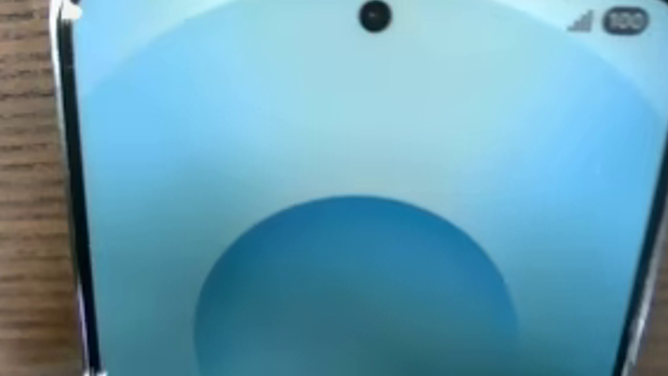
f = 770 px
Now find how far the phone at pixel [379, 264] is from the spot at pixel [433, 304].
0.9 centimetres

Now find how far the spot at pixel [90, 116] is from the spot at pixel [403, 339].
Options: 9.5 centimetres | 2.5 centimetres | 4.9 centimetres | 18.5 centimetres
4.9 centimetres

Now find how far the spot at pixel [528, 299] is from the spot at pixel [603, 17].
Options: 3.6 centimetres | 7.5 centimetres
3.6 centimetres

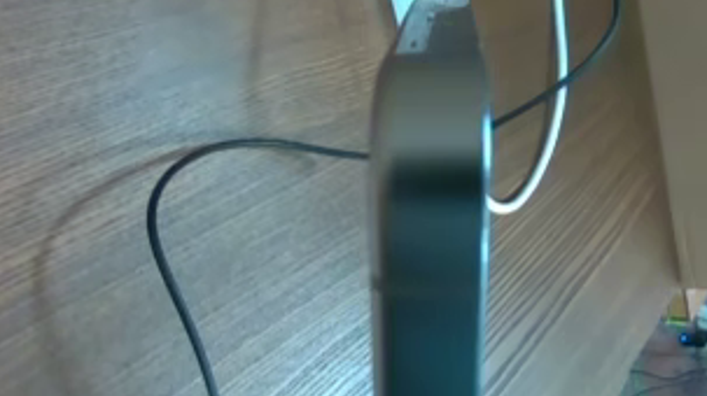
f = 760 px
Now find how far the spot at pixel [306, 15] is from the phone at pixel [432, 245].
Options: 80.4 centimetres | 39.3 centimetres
39.3 centimetres

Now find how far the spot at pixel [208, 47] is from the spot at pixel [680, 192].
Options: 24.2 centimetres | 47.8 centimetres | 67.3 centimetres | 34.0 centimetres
67.3 centimetres

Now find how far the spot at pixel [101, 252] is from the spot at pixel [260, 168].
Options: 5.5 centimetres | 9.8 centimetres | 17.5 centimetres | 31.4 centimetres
9.8 centimetres

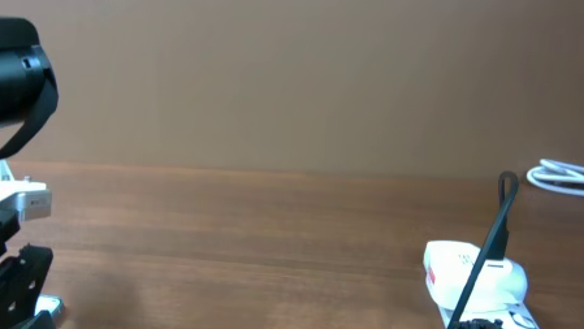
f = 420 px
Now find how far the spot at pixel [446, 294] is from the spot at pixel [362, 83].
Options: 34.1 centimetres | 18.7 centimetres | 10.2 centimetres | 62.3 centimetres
34.1 centimetres

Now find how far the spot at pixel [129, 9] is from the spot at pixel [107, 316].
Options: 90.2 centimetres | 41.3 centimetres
41.3 centimetres

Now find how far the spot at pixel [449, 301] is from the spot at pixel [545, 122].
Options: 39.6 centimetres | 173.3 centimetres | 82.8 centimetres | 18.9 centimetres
39.6 centimetres

